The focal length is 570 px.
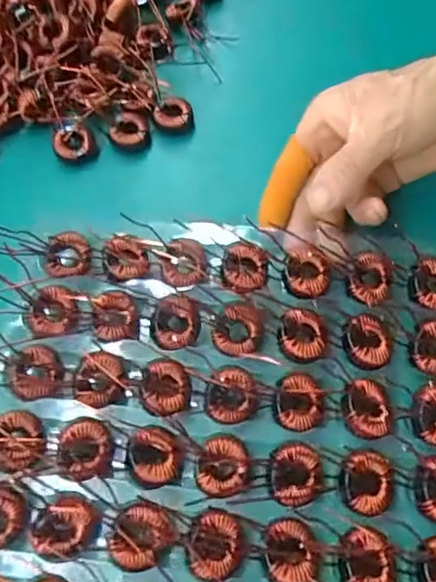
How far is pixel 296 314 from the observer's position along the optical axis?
0.969 feet

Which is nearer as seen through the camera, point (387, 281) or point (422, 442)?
point (422, 442)

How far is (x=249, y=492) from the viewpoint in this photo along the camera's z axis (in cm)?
27.3

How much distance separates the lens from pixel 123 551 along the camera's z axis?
262 millimetres

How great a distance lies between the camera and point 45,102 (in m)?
0.365

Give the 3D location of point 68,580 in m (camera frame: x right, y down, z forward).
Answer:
(-0.064, 0.124, 0.257)

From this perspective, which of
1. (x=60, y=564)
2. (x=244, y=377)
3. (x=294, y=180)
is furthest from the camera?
(x=294, y=180)

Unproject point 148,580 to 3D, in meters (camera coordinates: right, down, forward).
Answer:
(-0.030, 0.125, 0.257)

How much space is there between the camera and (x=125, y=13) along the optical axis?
0.388 meters

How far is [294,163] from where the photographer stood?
324 millimetres

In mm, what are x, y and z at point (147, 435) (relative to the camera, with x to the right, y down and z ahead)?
(-34, 70, 282)

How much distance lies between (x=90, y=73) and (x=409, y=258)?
0.237 m

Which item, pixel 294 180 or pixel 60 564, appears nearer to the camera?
pixel 60 564

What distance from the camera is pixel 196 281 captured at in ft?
1.023

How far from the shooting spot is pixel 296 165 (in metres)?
0.325

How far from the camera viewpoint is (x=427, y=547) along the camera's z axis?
255 mm

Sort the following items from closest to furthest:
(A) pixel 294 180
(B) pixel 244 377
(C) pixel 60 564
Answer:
(C) pixel 60 564 < (B) pixel 244 377 < (A) pixel 294 180

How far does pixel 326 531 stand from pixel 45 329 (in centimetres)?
17.1

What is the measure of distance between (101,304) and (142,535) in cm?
11.2

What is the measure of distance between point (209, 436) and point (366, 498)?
7.8cm

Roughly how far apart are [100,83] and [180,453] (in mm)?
245

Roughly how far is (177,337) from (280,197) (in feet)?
0.339
